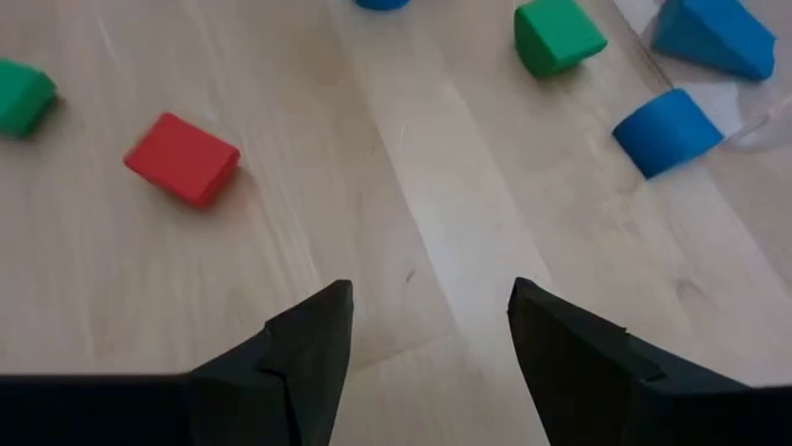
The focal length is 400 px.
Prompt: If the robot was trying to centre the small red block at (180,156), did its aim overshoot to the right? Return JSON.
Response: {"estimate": "yes"}

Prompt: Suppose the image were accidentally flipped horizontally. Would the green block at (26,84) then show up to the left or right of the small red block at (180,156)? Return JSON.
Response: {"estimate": "right"}

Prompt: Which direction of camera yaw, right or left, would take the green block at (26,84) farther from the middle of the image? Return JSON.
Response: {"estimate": "right"}

